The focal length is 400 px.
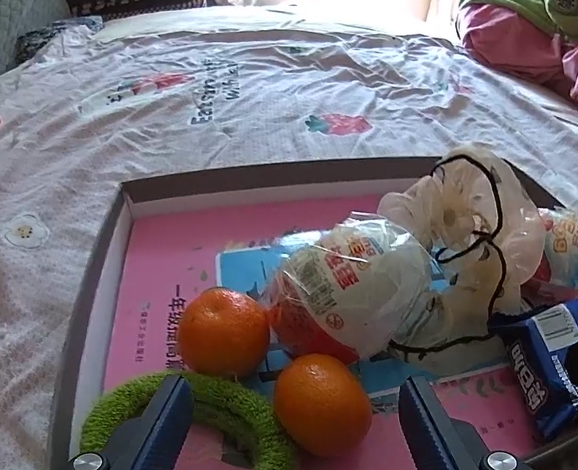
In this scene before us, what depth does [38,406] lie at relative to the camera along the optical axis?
148 millimetres

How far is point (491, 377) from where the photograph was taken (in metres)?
0.16

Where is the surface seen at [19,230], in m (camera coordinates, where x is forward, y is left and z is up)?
(0.240, 0.191, 0.008)

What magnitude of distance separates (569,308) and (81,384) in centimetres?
22.2

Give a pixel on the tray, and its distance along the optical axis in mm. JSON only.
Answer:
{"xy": [91, 288], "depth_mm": 183}

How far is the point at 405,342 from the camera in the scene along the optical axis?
16.5 cm

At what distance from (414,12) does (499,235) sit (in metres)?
3.09

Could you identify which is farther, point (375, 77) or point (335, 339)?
point (375, 77)

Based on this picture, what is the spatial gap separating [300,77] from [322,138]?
0.675 feet

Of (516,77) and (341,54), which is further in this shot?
(516,77)

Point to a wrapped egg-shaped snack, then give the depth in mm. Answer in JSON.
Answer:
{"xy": [358, 288], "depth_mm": 140}

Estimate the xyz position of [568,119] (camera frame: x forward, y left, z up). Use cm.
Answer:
(56.9, -49.2, 22.1)

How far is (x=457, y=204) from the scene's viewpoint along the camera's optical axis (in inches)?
7.25

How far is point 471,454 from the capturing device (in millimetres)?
71

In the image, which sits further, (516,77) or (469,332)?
(516,77)

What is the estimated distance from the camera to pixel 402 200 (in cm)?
18.8

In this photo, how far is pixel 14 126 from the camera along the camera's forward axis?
407mm

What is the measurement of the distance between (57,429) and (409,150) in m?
0.37

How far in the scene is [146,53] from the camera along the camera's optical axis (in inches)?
25.75

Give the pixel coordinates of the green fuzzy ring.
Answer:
[202,457]
